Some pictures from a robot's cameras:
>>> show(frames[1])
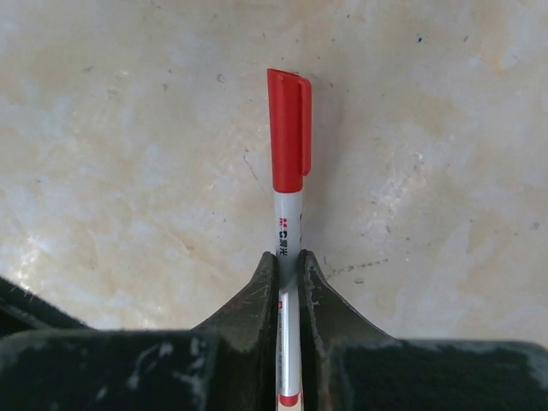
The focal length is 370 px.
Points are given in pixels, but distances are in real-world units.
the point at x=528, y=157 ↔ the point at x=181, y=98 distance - 140 mm
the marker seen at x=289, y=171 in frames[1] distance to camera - 128 mm
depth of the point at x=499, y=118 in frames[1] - 137 mm
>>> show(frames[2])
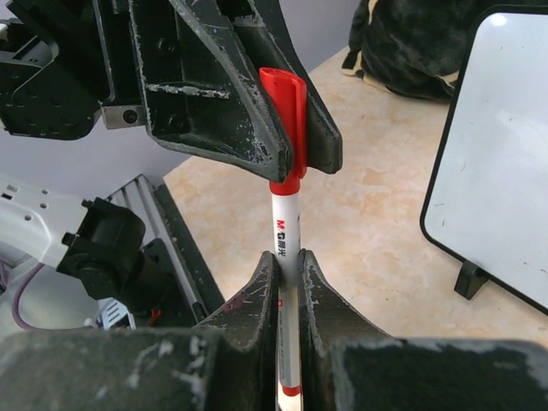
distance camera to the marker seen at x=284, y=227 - 130 mm
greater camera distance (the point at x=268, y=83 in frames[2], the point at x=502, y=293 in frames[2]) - the point at x=502, y=293 in frames[2]
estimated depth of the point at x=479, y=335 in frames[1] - 162 mm
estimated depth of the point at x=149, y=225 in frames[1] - 166 mm
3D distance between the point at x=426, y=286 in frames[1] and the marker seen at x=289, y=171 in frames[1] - 84 mm
